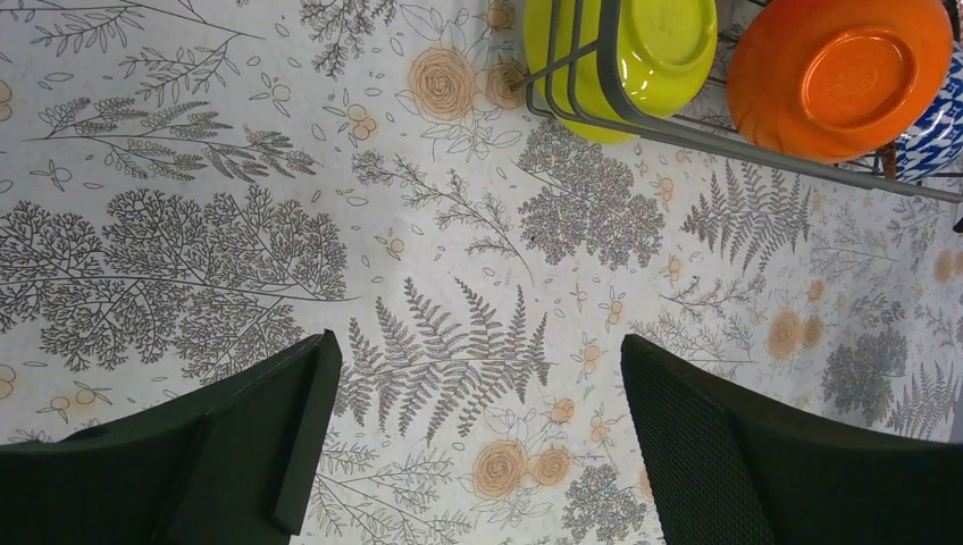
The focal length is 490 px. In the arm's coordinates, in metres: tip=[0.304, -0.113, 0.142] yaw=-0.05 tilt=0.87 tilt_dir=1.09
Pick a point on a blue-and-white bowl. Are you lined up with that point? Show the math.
Blue-and-white bowl: at (931, 141)
Where the gripper would land if lowered vertically: (371, 289)
Error right in the picture ≈ 0.346 m
Error up in the picture ≈ 0.092 m
Picture right, in the arm's axes = (cos(yaw), sin(yaw)) = (cos(-0.05), sin(-0.05)) = (0.999, -0.050)
Picture up, in the arm's axes = (-sin(yaw), cos(yaw)) = (0.050, 0.999)
Move = error right × picture right + error up × picture up = 0.346 × (0.999, -0.050) + 0.092 × (0.050, 0.999) = (0.350, 0.075) m
Goal = tip + move = (0.304, -0.113) + (0.350, 0.075) = (0.654, -0.038) m
Length of the move = √(0.350² + 0.075²) = 0.358 m
Lined up (within 0.02 m)? 0.358 ≥ 0.02, so no
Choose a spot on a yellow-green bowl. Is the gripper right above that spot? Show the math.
Yellow-green bowl: at (667, 27)
Where the gripper would land if lowered vertically: (371, 289)
Error right in the picture ≈ 0.131 m
Error up in the picture ≈ 0.135 m
Picture right, in the arm's axes = (cos(yaw), sin(yaw)) = (cos(-0.05), sin(-0.05)) = (0.999, -0.050)
Picture up, in the arm's axes = (-sin(yaw), cos(yaw)) = (0.050, 0.999)
Move = error right × picture right + error up × picture up = 0.131 × (0.999, -0.050) + 0.135 × (0.050, 0.999) = (0.138, 0.128) m
Goal = tip + move = (0.304, -0.113) + (0.138, 0.128) = (0.442, 0.015) m
Length of the move = √(0.138² + 0.128²) = 0.188 m
Lined up (within 0.02 m)? 0.188 ≥ 0.02, so no
